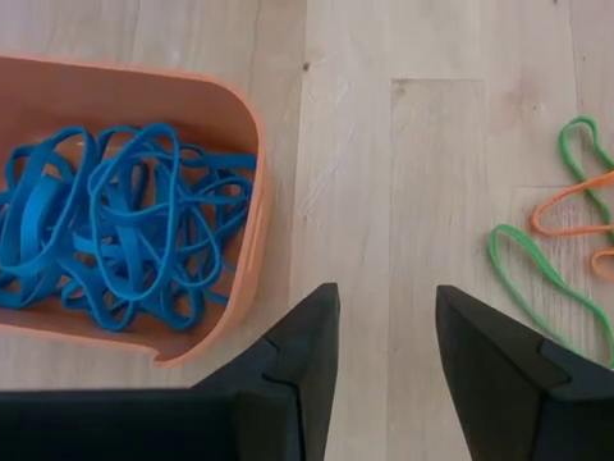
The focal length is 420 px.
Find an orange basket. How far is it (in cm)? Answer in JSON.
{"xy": [10, 96], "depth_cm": 17.8}
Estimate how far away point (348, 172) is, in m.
0.205
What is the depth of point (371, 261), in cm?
19.6
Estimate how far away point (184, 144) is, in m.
0.187
